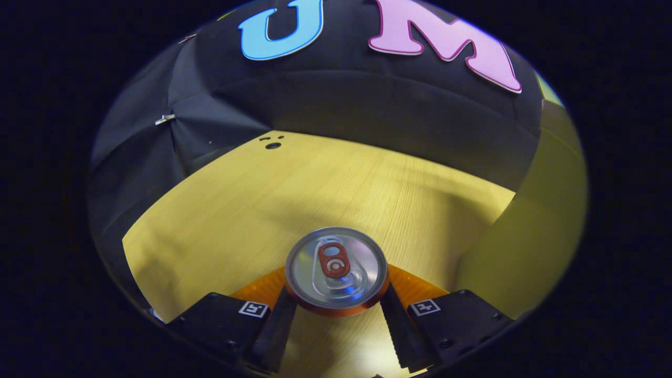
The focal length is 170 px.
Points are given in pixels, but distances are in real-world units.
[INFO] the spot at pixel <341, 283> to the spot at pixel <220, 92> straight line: 0.731 m
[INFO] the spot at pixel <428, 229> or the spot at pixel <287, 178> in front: the spot at pixel <428, 229>
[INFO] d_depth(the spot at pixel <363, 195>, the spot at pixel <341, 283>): 0.251 m
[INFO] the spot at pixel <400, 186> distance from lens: 0.351 m
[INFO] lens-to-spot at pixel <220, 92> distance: 0.396 m
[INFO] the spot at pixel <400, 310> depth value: 0.064 m
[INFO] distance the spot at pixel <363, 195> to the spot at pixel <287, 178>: 0.172 m
